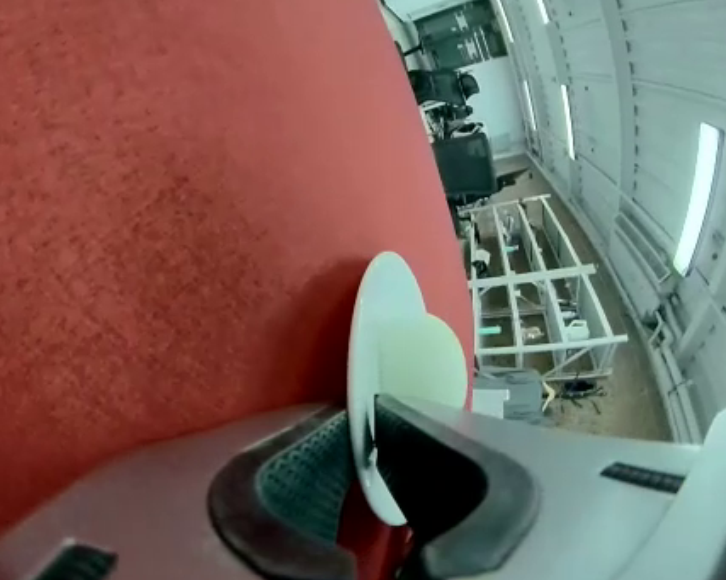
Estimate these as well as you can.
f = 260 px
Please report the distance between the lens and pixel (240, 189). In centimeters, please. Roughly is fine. 7 centimeters.
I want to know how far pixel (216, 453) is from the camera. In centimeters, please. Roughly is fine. 6 centimeters.
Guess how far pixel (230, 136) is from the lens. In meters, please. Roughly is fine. 0.07 meters.
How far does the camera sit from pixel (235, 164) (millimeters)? 68 millimeters.
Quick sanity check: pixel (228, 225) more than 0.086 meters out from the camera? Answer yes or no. No.
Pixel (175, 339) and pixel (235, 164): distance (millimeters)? 53 millimeters.
